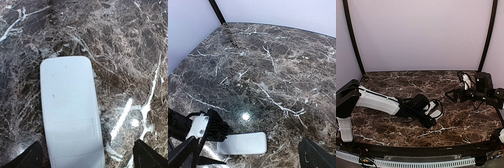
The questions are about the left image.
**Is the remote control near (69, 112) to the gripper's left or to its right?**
left

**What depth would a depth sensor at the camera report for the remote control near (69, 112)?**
10.8 cm

